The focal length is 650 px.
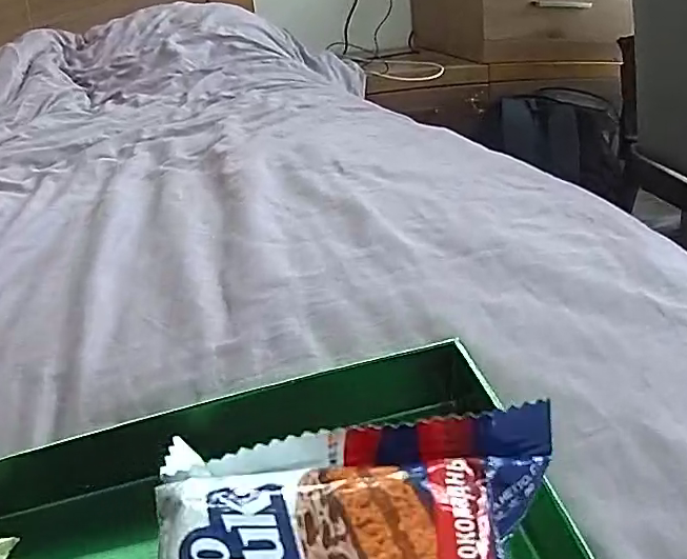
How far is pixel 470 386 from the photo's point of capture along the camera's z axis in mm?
253

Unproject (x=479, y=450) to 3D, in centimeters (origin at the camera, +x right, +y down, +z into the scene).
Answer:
(2.3, 2.8, 10.5)

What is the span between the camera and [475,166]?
539 millimetres

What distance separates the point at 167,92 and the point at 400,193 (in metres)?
0.660

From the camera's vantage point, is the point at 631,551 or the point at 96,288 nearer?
the point at 631,551

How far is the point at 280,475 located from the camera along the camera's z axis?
0.100 meters

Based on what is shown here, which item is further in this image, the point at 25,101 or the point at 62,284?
the point at 25,101

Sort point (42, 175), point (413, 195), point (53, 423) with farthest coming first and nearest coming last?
point (42, 175) → point (413, 195) → point (53, 423)

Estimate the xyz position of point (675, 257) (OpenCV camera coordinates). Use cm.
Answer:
(20.1, -2.3, 36.2)

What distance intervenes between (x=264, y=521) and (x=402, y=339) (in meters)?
0.227

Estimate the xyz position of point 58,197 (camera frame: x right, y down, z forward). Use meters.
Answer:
(-0.277, -0.093, 0.597)

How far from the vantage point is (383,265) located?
1.242 feet

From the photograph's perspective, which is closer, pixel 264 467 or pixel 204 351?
pixel 264 467

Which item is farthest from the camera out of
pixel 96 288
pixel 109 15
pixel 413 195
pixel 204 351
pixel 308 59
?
pixel 109 15

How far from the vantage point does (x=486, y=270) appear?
364 mm

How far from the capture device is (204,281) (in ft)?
1.273

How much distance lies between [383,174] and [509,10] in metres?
1.182

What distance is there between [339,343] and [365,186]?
0.202 meters

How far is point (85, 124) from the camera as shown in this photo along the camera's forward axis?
881 mm

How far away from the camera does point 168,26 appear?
1191 mm

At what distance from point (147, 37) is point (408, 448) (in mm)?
1249

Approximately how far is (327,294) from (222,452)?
0.402ft

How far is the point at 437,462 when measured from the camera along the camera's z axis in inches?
3.94
